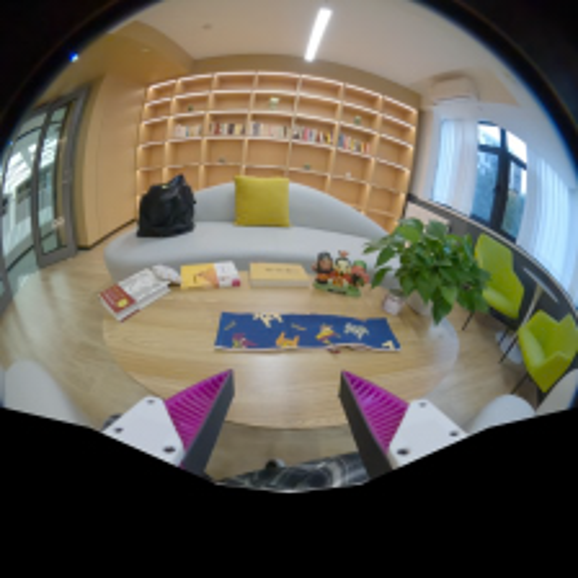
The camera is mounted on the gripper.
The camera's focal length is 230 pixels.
does the pale wooden worktop at (x=156, y=349) sit further than 0.95 m away from the lens
True or false? Answer: False.
Which is the more faraway one, the spot at (x=223, y=153) or the spot at (x=189, y=225)? Answer: spot at (x=223, y=153)
please estimate depth for the spot at (x=251, y=161)
[meters] Answer: 2.64
Does the spot at (x=194, y=279) appear closer to the camera than the spot at (x=282, y=205) in this picture? True or false? Answer: True.
Which is the more faraway one, the spot at (x=194, y=138) or the spot at (x=334, y=458)? Answer: spot at (x=194, y=138)
